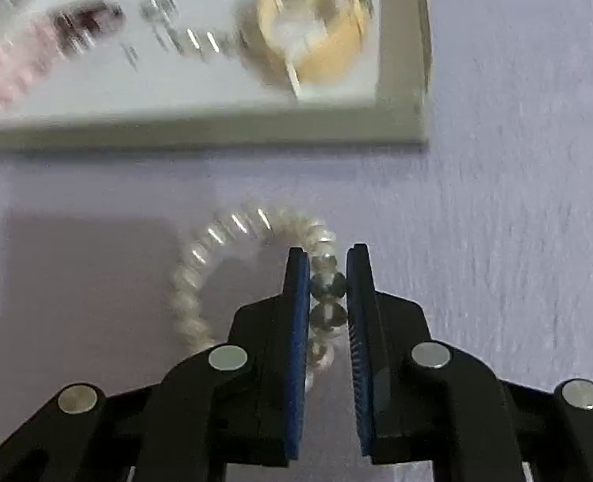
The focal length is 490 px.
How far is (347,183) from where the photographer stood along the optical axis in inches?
7.15

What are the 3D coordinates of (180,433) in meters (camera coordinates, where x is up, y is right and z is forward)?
(-0.029, -0.017, 0.067)

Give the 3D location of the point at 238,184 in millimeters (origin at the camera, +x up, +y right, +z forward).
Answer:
(22, -23, 192)

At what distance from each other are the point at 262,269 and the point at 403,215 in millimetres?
53

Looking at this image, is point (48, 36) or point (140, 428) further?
point (48, 36)

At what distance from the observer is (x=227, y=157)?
0.657 ft

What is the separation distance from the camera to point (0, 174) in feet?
0.74

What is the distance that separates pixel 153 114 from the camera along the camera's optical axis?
184mm

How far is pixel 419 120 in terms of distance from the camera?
16.6 cm

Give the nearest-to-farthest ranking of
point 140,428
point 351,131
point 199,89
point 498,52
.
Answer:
point 140,428 → point 351,131 → point 498,52 → point 199,89

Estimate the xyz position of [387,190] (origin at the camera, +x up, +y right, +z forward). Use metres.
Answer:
(0.018, 0.033, 0.177)

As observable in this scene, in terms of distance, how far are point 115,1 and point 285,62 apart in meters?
0.18

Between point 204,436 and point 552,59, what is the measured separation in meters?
0.22

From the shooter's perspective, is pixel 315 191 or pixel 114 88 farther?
pixel 114 88

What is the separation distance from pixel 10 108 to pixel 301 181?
0.636 feet

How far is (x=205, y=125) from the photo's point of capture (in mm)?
184

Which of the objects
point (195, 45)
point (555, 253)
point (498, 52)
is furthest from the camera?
point (195, 45)

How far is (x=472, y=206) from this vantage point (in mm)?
166

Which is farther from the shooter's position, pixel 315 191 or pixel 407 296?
pixel 315 191

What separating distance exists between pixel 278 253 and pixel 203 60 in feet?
0.42

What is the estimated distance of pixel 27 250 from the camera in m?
0.19

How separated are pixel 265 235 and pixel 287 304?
0.251 ft

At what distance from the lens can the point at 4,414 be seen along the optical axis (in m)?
0.15
